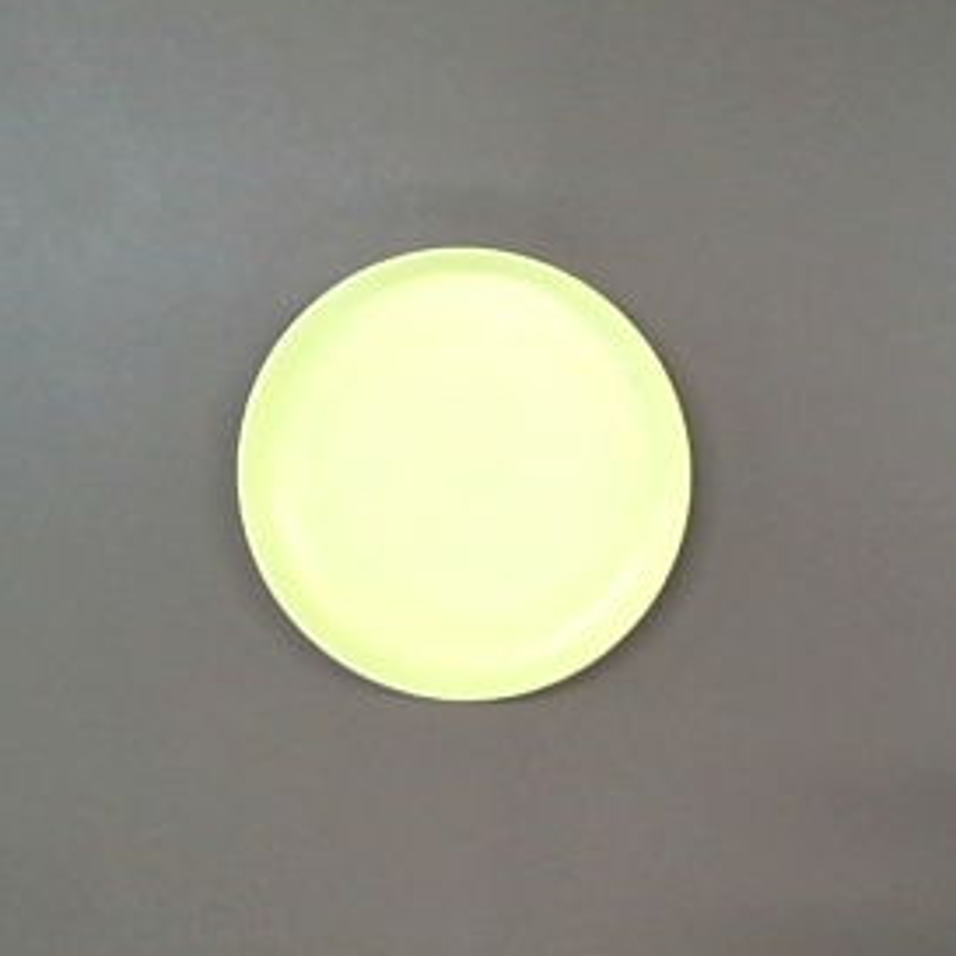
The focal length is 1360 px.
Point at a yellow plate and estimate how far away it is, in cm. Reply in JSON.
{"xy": [463, 432], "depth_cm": 56.6}
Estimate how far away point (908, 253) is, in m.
0.57
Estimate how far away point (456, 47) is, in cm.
55.1
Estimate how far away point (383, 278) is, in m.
0.55
